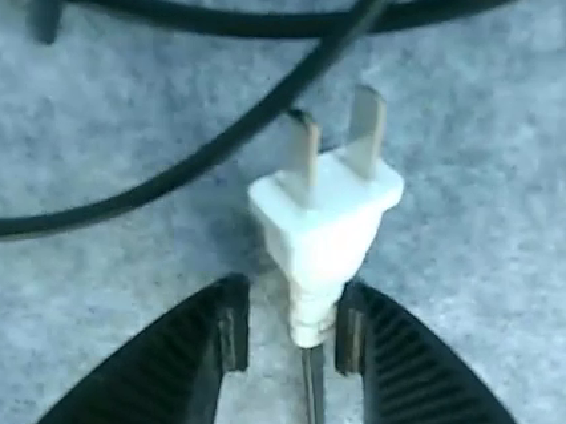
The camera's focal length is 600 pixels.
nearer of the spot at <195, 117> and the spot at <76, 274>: the spot at <195, 117>
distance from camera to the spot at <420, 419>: 0.09m
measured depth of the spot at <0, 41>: 0.13m
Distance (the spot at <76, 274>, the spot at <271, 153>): 0.06m
